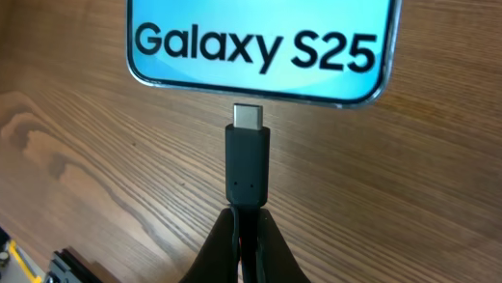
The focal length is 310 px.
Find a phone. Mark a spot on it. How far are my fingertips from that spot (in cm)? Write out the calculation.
Where the fingertips would meet: pixel (245, 223), depth ≈ 9.5 cm
Phone: pixel (263, 12), depth ≈ 7.5 cm
Ahead = object depth - fingertip depth = 7.5 - 9.5 = -2.0 cm
Right of the fingertips ≈ 0.4 cm
Down from the fingertips ≈ -5.8 cm
Distance = sqrt(ahead^2 + right^2 + down^2) = sqrt((-2.0)^2 + 0.4^2 + (-5.8)^2) = 6.1 cm
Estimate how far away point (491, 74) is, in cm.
27.0
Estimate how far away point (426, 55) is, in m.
0.295
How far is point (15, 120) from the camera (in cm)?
59.8
